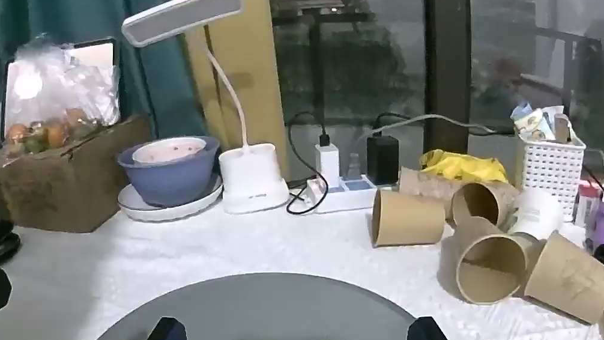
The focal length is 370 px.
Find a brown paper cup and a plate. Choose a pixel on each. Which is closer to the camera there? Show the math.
Brown paper cup: at (403, 218), depth ≈ 40.3 cm
Plate: at (132, 205), depth ≈ 54.0 cm
Depths: 40.3 < 54.0
Closer: brown paper cup
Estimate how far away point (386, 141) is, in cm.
52.0
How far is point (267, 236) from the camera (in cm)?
47.9
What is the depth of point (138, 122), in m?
0.60
